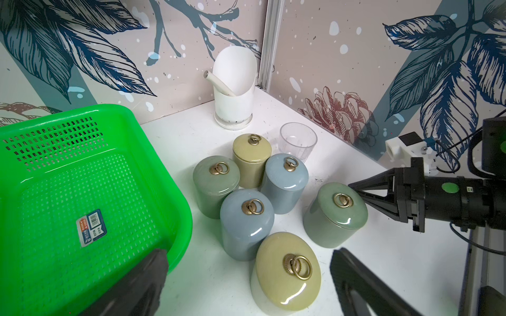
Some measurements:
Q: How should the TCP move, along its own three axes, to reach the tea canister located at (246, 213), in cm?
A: 0.4 cm to the left, 9.3 cm down and 12.5 cm forward.
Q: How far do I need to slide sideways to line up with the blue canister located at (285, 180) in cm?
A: 6.1 cm to the right.
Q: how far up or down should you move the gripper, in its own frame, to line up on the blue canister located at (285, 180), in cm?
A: 8.6 cm down.
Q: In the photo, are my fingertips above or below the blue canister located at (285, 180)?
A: Below.
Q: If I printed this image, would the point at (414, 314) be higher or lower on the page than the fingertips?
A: Lower.
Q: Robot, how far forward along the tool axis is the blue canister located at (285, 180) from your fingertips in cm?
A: 18.9 cm.
